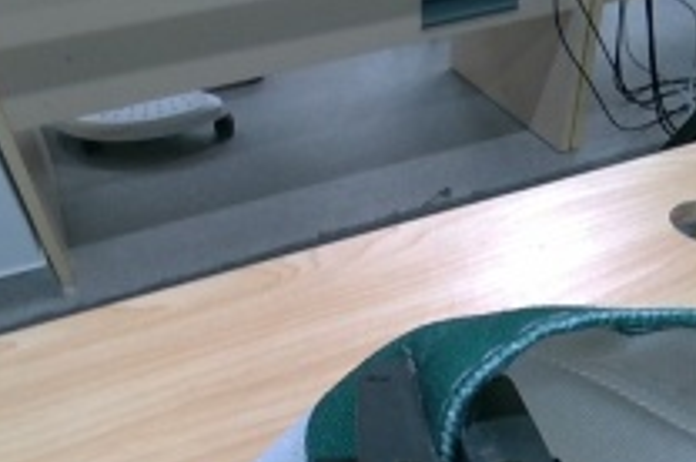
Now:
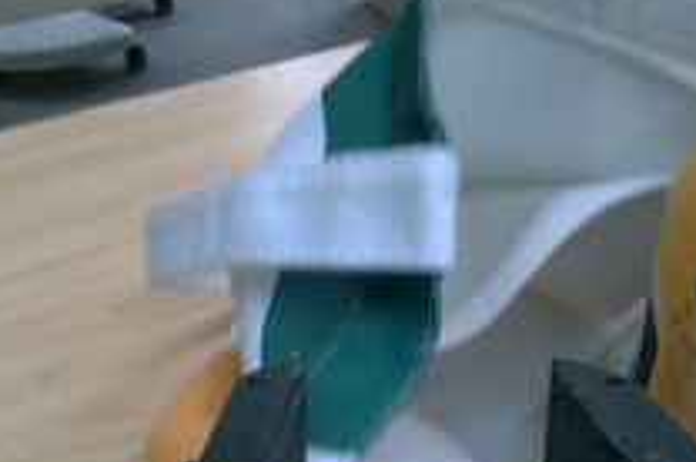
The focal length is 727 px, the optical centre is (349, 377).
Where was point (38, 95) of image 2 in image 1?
[131, 164]
